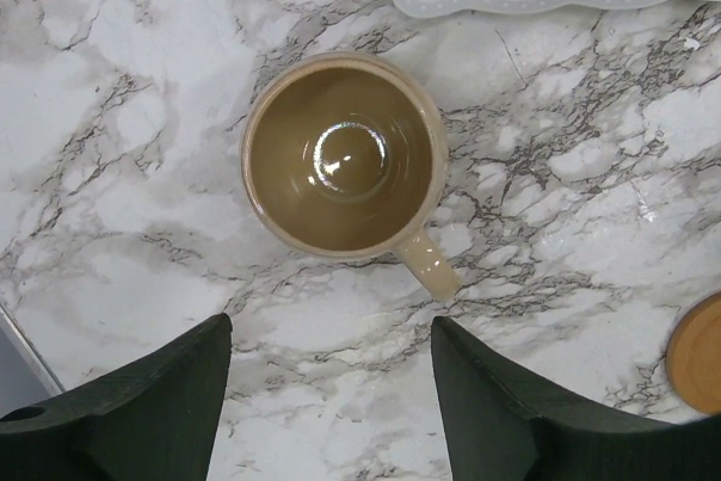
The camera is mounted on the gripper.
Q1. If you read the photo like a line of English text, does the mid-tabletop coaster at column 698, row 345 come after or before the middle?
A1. After.

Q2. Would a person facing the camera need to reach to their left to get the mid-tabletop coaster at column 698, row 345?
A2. Yes.

